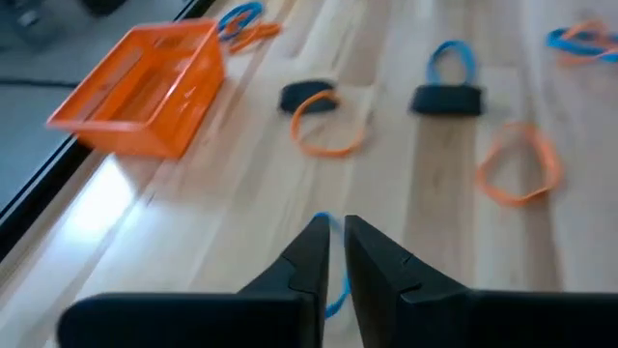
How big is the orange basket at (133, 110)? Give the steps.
Real size ≈ 15.2 cm
Edge pixels: (107, 151), (178, 23)
Apparent size = sqrt((178 - 107)^2 + (151 - 23)^2) = 146 px
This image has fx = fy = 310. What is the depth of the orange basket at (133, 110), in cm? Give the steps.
Depth = focal length * real size / apparent size = 310 * 15.2 / 146 = 32.3 cm
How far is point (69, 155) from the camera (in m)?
0.30
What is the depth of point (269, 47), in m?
0.37
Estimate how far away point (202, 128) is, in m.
0.31
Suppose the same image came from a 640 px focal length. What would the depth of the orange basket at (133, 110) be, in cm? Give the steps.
Depth = focal length * real size / apparent size = 640 * 15.2 / 146 = 66.6 cm
